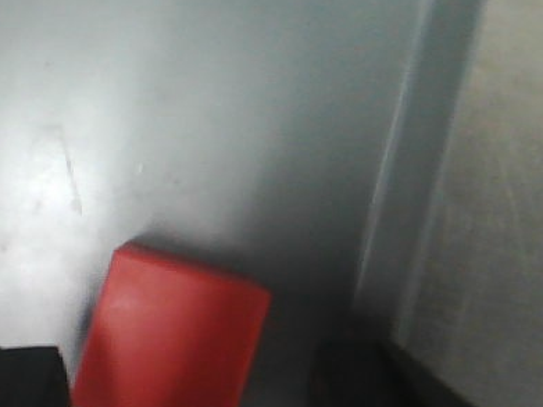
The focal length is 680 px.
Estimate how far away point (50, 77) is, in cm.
18.4
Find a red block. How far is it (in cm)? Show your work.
Pixel: (178, 324)
Edge pixels: (92, 322), (248, 370)
Apparent size = sqrt((248 - 92)^2 + (370 - 322)^2) = 163 px
Actual size ≈ 3.5 cm
Distance from the camera = focal length * actual size / apparent size = 680 * 3.5 / 163 = 14.6 cm
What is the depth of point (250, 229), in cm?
18.4
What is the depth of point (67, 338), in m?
0.18
